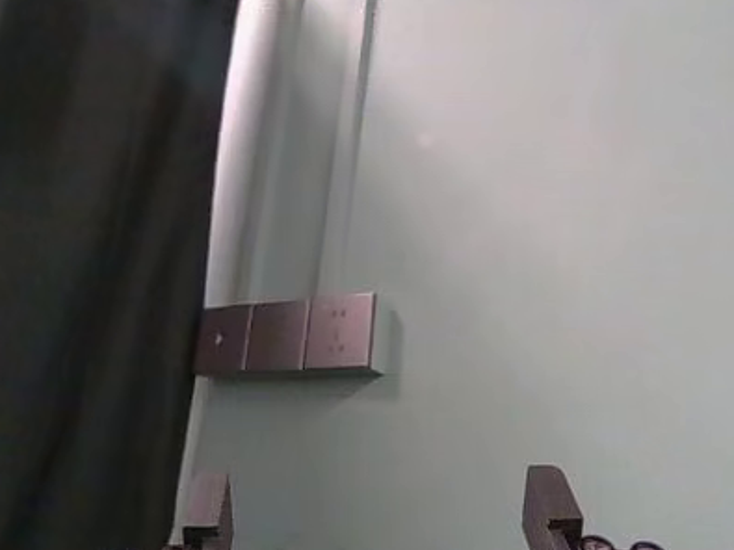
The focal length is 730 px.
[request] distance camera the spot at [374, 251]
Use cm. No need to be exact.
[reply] 87 centimeters.
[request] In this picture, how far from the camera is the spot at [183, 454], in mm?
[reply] 905 millimeters.
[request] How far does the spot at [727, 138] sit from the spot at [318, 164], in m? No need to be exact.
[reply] 0.48 meters.
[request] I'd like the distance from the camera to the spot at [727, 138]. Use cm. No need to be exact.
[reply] 70 centimeters.
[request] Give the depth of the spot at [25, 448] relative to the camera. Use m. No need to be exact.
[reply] 0.80 meters.
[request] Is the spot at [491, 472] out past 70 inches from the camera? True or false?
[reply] False.
